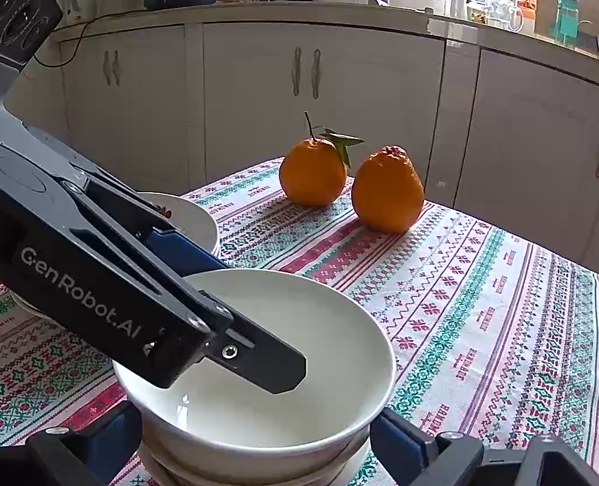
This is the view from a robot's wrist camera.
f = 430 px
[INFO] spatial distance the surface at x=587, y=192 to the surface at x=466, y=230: 64.3 centimeters
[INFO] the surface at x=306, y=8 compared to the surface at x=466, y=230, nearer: The surface at x=466, y=230
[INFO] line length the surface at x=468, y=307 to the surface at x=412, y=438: 28.8 centimeters
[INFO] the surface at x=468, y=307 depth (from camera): 36.8 centimeters
